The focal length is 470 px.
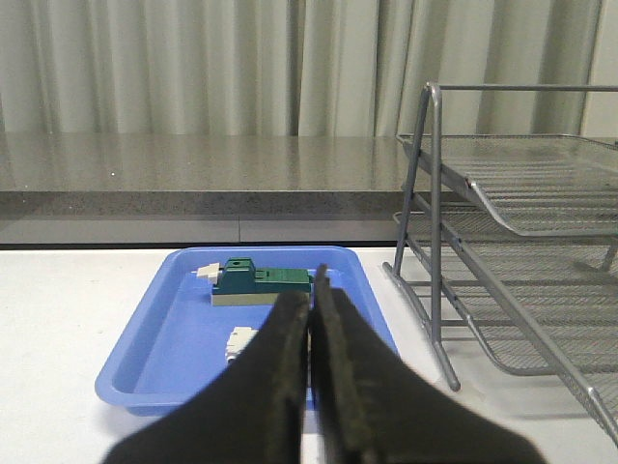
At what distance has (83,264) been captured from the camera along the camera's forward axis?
2.299 feet

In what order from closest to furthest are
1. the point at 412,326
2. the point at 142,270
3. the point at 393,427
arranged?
the point at 393,427, the point at 412,326, the point at 142,270

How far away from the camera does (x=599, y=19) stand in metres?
1.237

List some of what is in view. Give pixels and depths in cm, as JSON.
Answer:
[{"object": "blue tray", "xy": [146, 333], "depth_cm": 48.8}]

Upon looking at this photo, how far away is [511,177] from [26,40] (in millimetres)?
1261

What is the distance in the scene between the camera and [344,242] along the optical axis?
78.1 cm

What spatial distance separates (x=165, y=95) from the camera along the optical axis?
126.8 centimetres

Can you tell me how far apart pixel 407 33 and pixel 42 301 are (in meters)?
1.034

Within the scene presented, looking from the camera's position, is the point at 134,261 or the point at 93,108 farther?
the point at 93,108

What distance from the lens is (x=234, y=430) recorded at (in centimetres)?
6.3

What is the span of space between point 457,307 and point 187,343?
0.911 ft

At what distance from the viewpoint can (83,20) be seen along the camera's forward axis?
4.053 feet

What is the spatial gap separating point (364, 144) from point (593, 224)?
0.775 meters

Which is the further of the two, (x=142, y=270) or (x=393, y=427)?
(x=142, y=270)

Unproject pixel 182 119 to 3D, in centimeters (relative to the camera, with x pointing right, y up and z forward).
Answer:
(-33.7, 24.2, 126.0)

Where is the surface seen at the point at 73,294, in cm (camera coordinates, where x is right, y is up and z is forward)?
(-30.3, -10.8, 61.3)

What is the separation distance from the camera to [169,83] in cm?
124.7

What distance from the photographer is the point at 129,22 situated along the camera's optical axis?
1.220 meters
